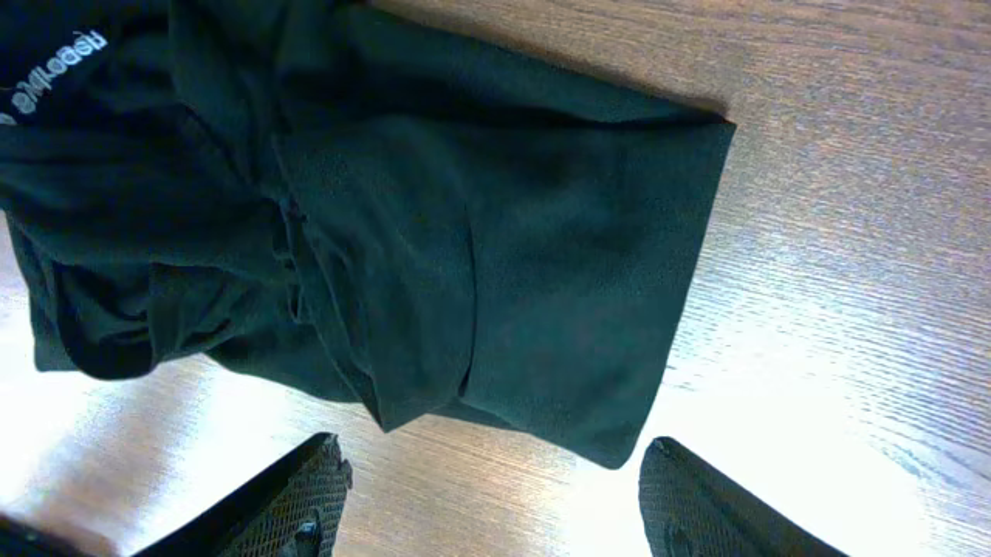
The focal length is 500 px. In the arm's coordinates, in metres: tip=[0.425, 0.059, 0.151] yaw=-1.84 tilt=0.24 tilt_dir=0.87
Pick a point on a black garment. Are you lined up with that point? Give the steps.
Black garment: pixel (329, 195)
Where the gripper would land: (558, 265)
Offset right in the picture ≈ -0.095 m
Offset up in the picture ≈ 0.028 m
Picture right, in the arm's axes = (cos(yaw), sin(yaw)) = (cos(-1.84), sin(-1.84)) = (-0.266, -0.964)
Picture up, in the arm's axes = (-sin(yaw), cos(yaw)) = (0.964, -0.266)
Move = offset right * picture right + offset up * picture up = -0.095 * (-0.266, -0.964) + 0.028 * (0.964, -0.266) = (0.052, 0.084) m
Target = tip + move = (0.425, 0.059) + (0.052, 0.084) = (0.477, 0.143) m
Length of the move = sqrt(0.052^2 + 0.084^2) = 0.099 m
Lined up (within 0.02 m)? 0.099 >= 0.02, so no
